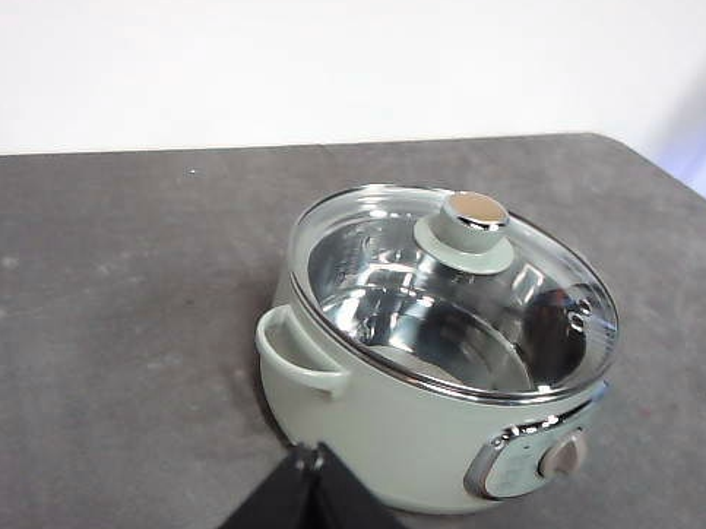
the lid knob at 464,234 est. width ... 6cm
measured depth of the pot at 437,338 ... 57cm
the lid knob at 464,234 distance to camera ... 42cm
